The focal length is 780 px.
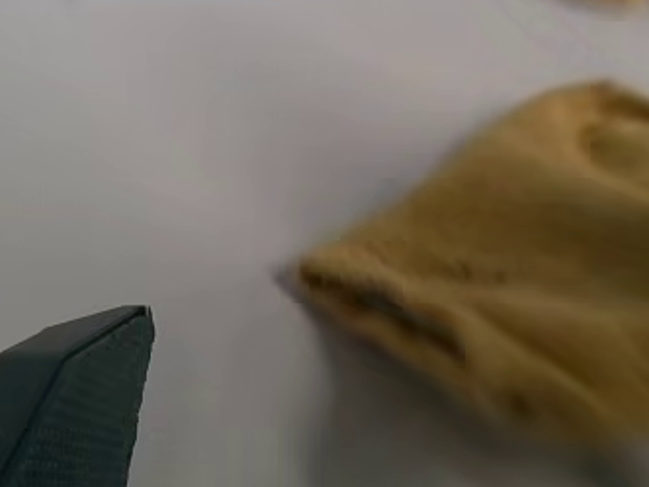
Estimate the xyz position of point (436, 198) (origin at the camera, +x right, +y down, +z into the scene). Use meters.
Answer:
(0.027, -0.011, 0.190)

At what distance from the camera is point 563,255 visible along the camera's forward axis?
183 millimetres

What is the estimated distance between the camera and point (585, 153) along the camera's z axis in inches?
8.38

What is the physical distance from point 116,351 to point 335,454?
0.06m

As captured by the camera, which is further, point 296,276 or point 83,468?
point 296,276

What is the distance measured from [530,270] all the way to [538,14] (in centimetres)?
15.4

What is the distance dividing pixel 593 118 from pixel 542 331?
0.10 metres

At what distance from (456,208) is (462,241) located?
0.01 meters

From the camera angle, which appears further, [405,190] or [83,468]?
[405,190]

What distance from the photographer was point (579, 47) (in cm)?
28.4

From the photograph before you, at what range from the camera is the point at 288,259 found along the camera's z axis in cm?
16.9

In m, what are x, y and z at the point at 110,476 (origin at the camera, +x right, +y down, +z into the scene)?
(-0.023, 0.026, 0.084)

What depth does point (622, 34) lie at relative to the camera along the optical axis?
301mm

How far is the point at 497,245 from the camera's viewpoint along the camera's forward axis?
0.600 ft

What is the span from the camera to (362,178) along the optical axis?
19.5 centimetres

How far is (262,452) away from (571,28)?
22.5 cm

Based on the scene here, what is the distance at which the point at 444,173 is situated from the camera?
198mm

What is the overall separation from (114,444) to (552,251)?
0.13 m

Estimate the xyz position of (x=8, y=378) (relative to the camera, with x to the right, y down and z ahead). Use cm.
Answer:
(-3.0, 1.3, 7.4)

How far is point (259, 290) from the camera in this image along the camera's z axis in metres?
0.16
